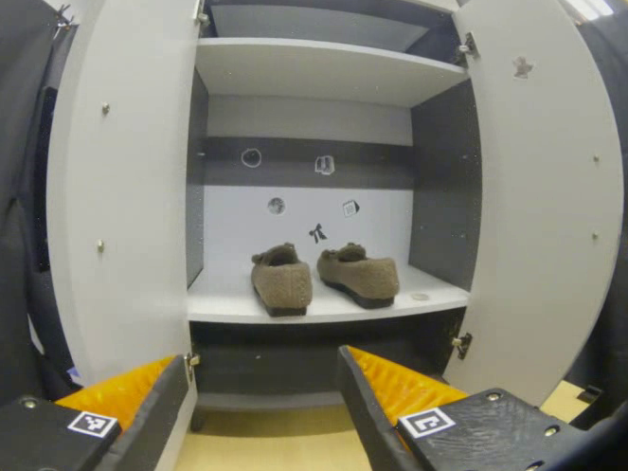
Operator: what depth is pixel x=139, y=150 at
[1] 8.5cm
[2] 13.7cm
[3] 21.9cm
Robot: 3
Operator: Is pixel x=119, y=386 or is pixel x=368, y=85 the farther one from the camera?
[1] pixel x=119, y=386
[2] pixel x=368, y=85
Robot: 2
Operator: Is pixel x=421, y=367 further away from the camera than pixel x=166, y=224?
[1] Yes
[2] No
Robot: 1
Operator: Can you tell how far pixel x=80, y=265 is from the camera?
[1] 13.4cm
[2] 7.8cm
Robot: 1
